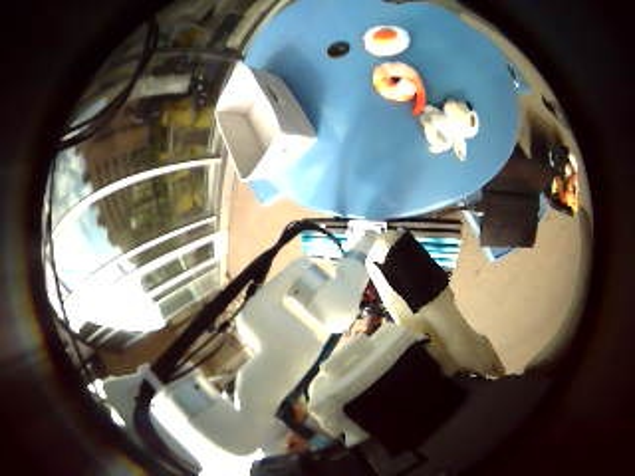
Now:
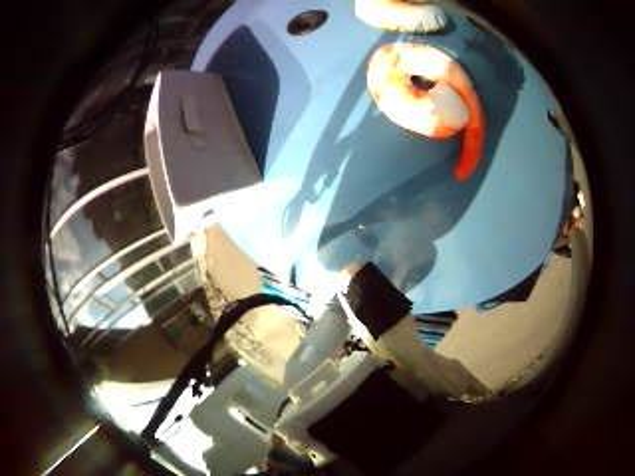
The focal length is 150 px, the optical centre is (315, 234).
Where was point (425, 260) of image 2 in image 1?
[418, 164]
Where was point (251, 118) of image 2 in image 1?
[308, 103]
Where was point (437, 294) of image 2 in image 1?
[434, 188]
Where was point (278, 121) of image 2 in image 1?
[327, 104]
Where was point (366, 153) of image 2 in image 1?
[375, 114]
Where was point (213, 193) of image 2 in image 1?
[294, 134]
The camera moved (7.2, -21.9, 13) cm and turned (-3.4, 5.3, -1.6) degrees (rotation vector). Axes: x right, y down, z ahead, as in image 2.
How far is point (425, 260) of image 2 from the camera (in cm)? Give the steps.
Same point in image 1: (418, 164)
Lens distortion: too large to triangulate
Depth ≈ 18.0 cm
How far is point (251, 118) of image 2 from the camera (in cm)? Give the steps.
Same point in image 1: (308, 103)
Lens distortion: too large to triangulate
Depth ≈ 21.6 cm
